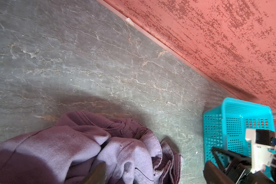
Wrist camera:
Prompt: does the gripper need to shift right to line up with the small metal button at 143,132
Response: Nope.

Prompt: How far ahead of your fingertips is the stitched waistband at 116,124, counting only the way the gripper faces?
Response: 16 cm.

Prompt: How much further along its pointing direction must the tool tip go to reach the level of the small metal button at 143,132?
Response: 16 cm.

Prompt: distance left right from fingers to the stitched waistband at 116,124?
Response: 9 cm left.

